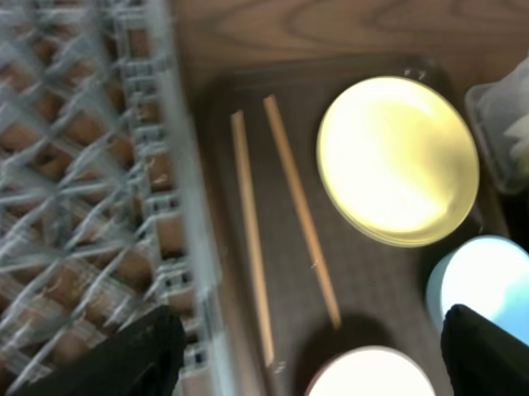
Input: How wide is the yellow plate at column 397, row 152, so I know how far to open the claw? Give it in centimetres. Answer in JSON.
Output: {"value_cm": 18.5}
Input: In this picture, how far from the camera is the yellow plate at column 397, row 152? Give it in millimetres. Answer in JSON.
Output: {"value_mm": 395}
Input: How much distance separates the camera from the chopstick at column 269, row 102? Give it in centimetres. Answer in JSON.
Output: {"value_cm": 37.0}
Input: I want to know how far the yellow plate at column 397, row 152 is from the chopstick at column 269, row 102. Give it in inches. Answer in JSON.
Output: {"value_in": 5.8}
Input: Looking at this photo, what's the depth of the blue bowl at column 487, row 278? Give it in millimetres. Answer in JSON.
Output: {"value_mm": 384}
